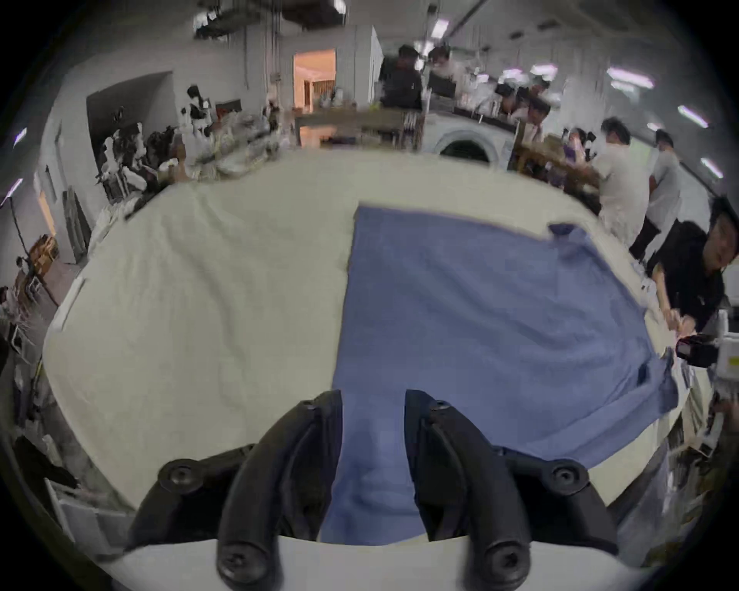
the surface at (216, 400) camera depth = 15.3 cm
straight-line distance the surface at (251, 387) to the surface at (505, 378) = 24.2 cm
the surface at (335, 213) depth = 36.3 cm
